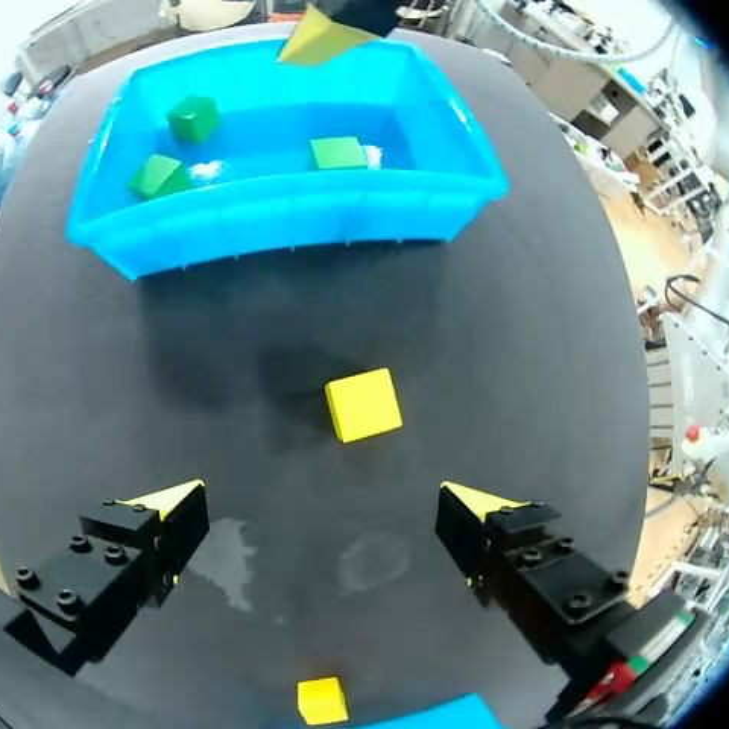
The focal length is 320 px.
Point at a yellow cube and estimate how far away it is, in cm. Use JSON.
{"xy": [362, 401], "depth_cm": 15.2}
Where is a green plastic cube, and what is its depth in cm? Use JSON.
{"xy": [163, 175], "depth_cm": 15.5}
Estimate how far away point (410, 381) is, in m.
0.187
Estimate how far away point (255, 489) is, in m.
0.173
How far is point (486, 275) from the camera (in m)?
0.200
